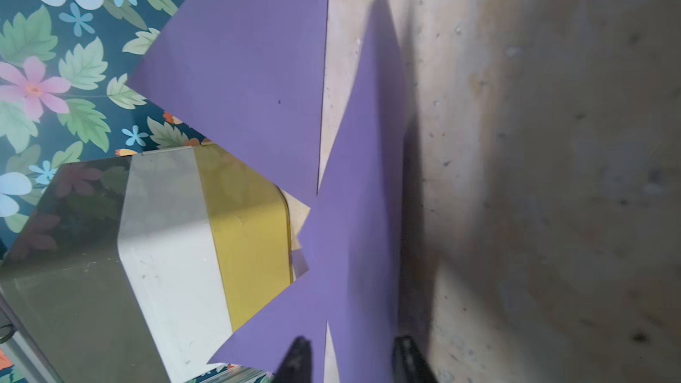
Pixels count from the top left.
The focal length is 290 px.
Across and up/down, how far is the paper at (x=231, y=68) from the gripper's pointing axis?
left by 5.9 cm / up by 7.2 cm
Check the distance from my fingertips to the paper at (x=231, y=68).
13.4 cm
